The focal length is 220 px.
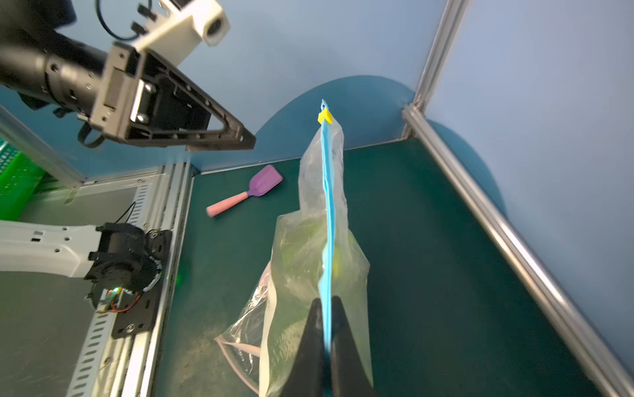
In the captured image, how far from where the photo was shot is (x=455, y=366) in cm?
39.5

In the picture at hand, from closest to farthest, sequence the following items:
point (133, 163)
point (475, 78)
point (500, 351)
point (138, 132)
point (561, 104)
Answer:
1. point (138, 132)
2. point (561, 104)
3. point (500, 351)
4. point (475, 78)
5. point (133, 163)

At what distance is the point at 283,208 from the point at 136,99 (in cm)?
45.1

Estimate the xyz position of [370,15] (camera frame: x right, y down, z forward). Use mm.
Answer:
(120, -356, 495)

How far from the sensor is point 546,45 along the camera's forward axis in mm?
370

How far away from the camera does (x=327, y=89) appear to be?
0.59 metres

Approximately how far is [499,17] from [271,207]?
0.63m

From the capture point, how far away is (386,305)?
1.495 feet

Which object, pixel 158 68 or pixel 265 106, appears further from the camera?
pixel 265 106

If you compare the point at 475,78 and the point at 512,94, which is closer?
the point at 512,94

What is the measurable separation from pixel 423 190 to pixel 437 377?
40.0 centimetres

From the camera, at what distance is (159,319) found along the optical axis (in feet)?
1.44

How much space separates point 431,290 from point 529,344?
176mm

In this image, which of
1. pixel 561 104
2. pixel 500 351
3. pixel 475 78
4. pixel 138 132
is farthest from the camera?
pixel 475 78

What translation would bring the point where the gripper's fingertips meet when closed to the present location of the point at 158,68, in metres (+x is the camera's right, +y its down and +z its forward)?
(-0.133, -0.140, 0.084)

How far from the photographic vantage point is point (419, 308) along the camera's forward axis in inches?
17.80

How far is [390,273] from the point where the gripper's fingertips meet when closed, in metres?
0.45

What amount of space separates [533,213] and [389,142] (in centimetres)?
42.8

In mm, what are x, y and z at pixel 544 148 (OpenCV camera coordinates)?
(410, -64, 399)

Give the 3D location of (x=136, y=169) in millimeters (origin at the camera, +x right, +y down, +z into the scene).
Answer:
(-553, -49, 680)

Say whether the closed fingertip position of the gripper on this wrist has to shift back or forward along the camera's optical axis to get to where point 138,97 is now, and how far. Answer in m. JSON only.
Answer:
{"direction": "forward", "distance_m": 0.075}

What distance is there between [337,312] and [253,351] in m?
0.41

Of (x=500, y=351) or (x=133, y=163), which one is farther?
(x=133, y=163)

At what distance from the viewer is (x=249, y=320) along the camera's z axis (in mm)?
431

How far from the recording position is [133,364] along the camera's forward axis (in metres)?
0.40

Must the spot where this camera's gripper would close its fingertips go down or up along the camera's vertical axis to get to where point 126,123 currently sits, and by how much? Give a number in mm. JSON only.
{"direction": "up", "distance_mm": 96}

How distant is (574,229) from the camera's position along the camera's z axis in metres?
0.37
